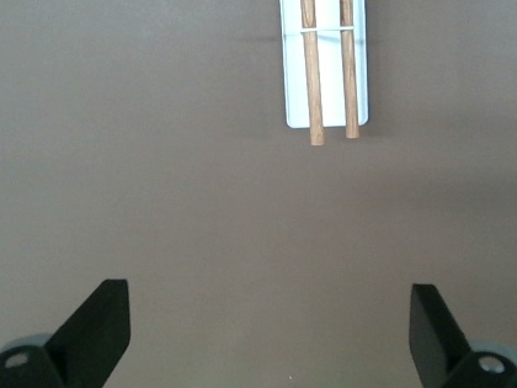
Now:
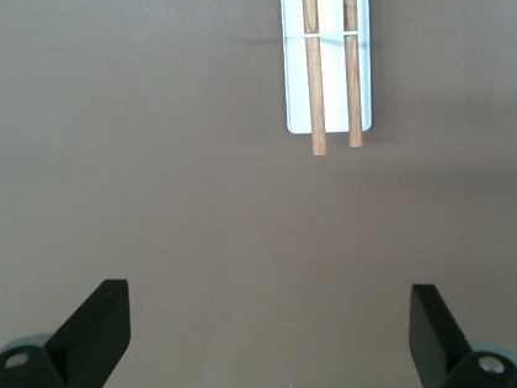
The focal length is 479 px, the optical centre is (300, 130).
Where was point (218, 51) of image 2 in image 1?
[219, 48]
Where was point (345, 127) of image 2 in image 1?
[342, 121]
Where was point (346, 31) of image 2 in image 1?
[342, 26]
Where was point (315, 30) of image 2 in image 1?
[313, 24]
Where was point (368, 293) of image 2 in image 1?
[366, 285]
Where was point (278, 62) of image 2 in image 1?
[278, 58]
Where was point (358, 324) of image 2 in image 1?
[356, 315]
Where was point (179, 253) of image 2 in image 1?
[181, 245]
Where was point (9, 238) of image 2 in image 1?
[15, 231]
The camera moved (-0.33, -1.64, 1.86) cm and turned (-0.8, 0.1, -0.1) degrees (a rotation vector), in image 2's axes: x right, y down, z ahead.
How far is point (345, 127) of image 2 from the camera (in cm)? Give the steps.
Match in image 1: (342, 121)
Lens distortion: small
Without the rotation = (342, 121) rotated by (0.8, -0.1, 0.1) degrees = (341, 114)
Disparity in y = 114 − 127 = -13 px
Pixels from centre = 114 − 130 = -16 px
Depth = (focal length × move down − pixels from centre × move ahead) ÷ disparity = (479 × (-1.64) − (-16) × 1.86) ÷ (-13) = (-785.56 − (-29.76)) ÷ (-13) = -755.8 ÷ (-13) = 58.1 cm
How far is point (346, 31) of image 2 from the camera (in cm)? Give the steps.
Match in image 1: (342, 26)
Lens distortion: small
Without the rotation = (342, 26) rotated by (0.8, -0.1, 0.1) degrees = (341, 19)
Disparity in y = 19 − 31 = -12 px
Pixels from centre = 19 − 130 = -111 px
Depth = (focal length × move down − pixels from centre × move ahead) ÷ disparity = (479 × (-1.64) − (-111) × 1.86) ÷ (-12) = (-785.56 − (-206.46)) ÷ (-12) = -579.1 ÷ (-12) = 48.3 cm
